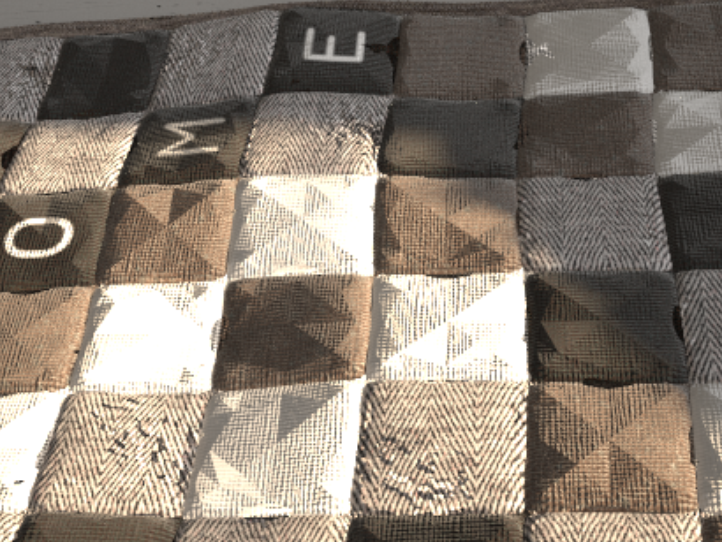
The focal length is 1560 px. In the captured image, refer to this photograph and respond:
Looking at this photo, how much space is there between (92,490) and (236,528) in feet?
0.33

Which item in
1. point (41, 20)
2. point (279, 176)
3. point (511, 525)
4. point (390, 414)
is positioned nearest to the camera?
point (511, 525)

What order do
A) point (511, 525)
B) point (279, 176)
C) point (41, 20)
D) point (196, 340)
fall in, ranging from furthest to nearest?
1. point (41, 20)
2. point (279, 176)
3. point (196, 340)
4. point (511, 525)

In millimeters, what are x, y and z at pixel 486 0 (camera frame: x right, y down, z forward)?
(115, -245, 1403)

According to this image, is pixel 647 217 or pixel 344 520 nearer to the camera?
pixel 344 520

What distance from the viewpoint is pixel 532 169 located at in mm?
1211

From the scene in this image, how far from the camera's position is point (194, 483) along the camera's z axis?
105cm

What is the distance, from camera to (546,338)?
1084 mm

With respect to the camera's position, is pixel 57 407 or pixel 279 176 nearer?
pixel 57 407

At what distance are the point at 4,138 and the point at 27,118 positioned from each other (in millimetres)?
33

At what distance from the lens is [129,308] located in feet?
3.79

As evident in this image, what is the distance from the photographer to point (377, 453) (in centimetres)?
104

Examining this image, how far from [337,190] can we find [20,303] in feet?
0.83

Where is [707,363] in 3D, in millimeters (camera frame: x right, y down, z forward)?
(228, 59, 1054)

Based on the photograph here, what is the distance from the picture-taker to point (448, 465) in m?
1.02

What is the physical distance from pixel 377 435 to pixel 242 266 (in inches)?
7.6

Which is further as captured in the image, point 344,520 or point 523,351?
point 523,351

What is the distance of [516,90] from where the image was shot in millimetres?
1286

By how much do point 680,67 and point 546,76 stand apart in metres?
0.11

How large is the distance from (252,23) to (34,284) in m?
0.33

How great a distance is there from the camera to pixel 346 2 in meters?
1.40

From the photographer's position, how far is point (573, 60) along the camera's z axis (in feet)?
4.25

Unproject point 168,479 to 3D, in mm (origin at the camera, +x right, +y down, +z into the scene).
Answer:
(-126, 134, 1047)
